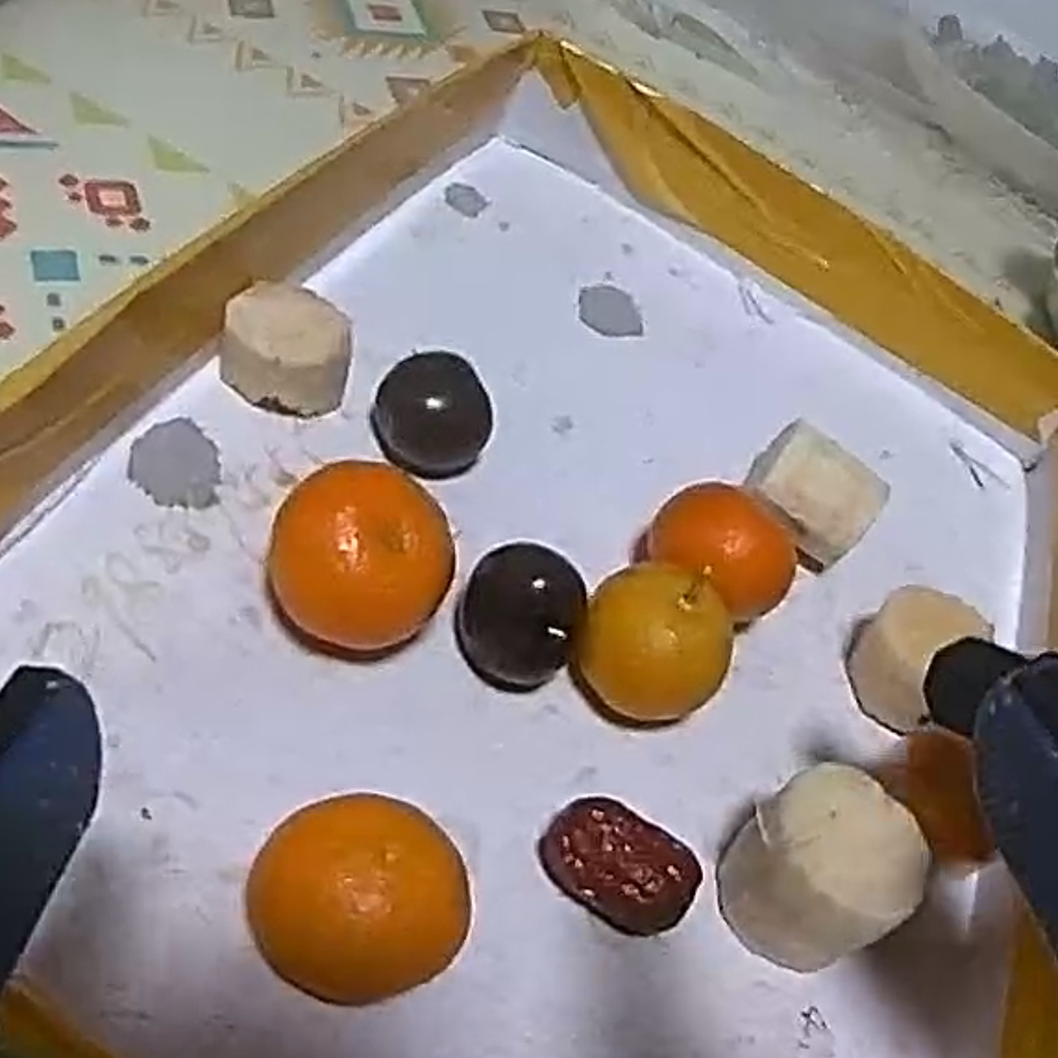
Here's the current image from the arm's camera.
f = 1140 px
How wide is the dark glossy round fruit at <526, 603>, so I know how far to open the claw (centimetres)? Digits only.
2.4
How far into the scene is the date at <618, 862>, counting from the camera (centimetres)? Digits only.
19.3
What's the distance to the dark glossy round fruit at <526, 603> from the camera position (centimetres)? Digits only.
22.1
Let me check the distance from the dark glossy round fruit at <526, 603> to the date at <618, 862>. I need it in centimetres. Digits only.
5.4
